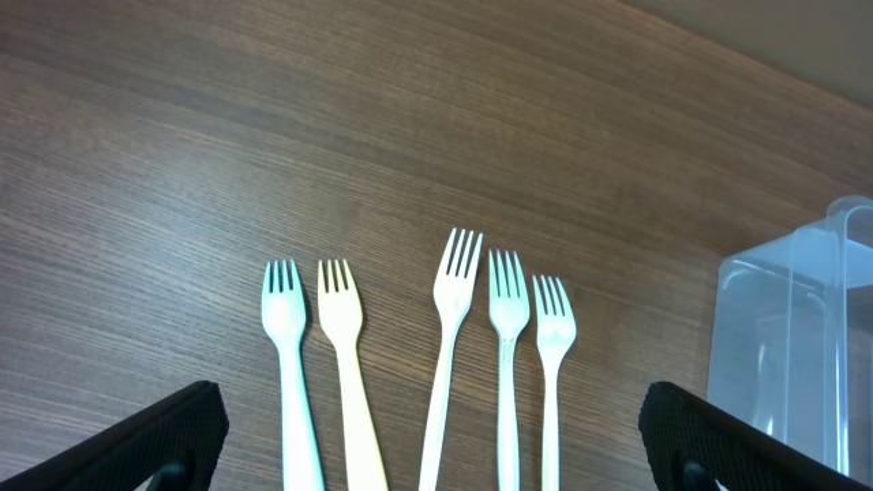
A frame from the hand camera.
To bring the container at (793,332) to the horizontal middle of the image, push it to the left.
In the frame, the container at (793,332) relative to the white fork at (283,311) is on the right.
